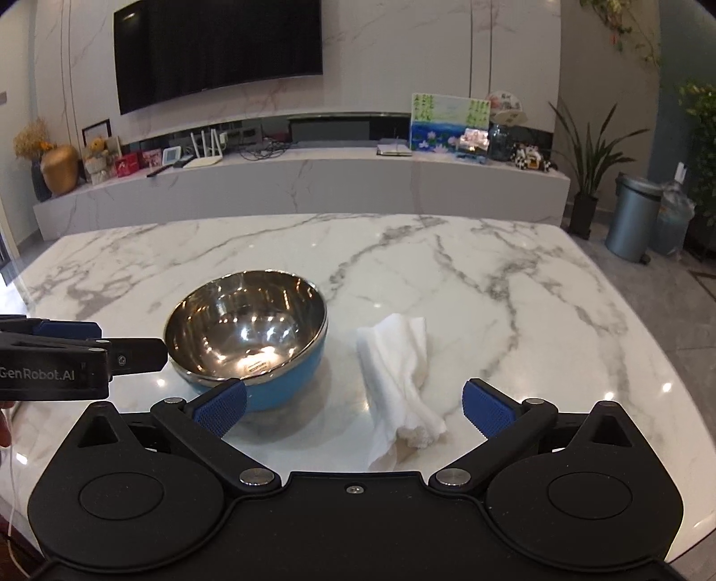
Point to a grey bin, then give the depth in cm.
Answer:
(633, 219), 119.1 cm

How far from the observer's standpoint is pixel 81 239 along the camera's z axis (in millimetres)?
582

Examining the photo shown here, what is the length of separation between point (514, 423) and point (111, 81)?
2.388m

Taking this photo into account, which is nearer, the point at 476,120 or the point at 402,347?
the point at 402,347

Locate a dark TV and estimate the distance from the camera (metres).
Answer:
(219,49), 1.199 metres

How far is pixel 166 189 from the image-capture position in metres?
1.473

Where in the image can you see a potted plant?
[586,170]

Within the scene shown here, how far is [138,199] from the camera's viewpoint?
1504 millimetres

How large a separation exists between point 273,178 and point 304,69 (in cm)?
55.7

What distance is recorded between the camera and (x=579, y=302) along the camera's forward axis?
14.45 inches

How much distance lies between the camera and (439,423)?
23.5 centimetres

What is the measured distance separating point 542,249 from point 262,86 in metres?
1.551

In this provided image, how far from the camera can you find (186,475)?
52mm

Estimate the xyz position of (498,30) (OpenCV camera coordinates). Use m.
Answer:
(0.700, -1.329, 1.128)

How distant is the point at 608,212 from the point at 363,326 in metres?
2.001

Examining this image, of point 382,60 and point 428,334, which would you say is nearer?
point 428,334

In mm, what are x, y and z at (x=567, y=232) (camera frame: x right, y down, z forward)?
(1124, -364, 1499)

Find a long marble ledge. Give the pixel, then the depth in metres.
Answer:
[313,179], 1.439 metres

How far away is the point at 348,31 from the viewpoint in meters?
1.209

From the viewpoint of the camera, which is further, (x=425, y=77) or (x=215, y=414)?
(x=425, y=77)

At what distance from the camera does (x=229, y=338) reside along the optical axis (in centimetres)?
27.5

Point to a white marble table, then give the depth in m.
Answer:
(448, 268), 0.432 m
